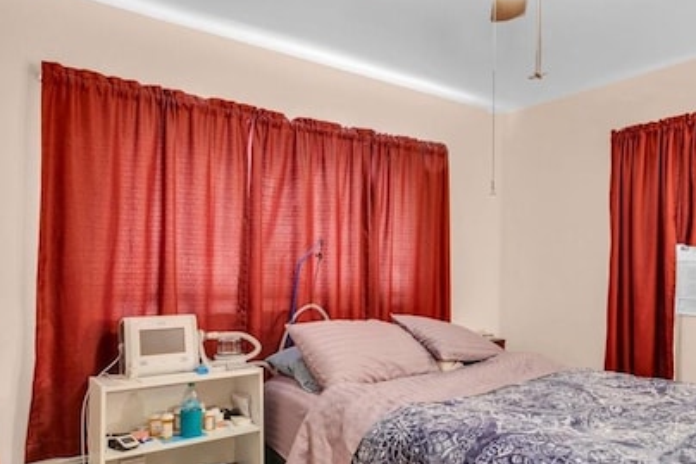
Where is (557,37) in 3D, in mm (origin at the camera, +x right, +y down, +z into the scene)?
(1082, -997, 2848)

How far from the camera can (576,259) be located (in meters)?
3.60

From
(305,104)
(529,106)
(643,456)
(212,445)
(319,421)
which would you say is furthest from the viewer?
(529,106)

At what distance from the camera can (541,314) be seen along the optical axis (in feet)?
12.4

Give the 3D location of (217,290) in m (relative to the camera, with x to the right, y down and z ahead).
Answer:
(-0.64, 0.30, 2.79)

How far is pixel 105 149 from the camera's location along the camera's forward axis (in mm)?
2532

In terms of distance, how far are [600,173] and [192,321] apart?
264cm

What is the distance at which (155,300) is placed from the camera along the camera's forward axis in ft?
8.56

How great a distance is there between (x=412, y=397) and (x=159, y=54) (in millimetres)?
1977

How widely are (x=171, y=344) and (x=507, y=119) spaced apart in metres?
2.95

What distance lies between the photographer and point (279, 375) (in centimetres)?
279

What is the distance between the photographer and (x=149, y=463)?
253 cm

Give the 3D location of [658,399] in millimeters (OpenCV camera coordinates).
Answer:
(1273, 683, 2142)

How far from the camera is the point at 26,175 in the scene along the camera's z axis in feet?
7.95

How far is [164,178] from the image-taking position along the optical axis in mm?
2661

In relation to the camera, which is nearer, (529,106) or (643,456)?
(643,456)

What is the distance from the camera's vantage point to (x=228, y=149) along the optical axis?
113 inches

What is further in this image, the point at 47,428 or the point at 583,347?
the point at 583,347

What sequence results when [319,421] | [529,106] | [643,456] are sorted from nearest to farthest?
[643,456] < [319,421] < [529,106]

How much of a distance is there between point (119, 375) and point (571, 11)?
2.61 metres

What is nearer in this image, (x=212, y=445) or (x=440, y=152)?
(x=212, y=445)

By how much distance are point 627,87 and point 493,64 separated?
891 millimetres

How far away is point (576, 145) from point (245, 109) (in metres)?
2.18
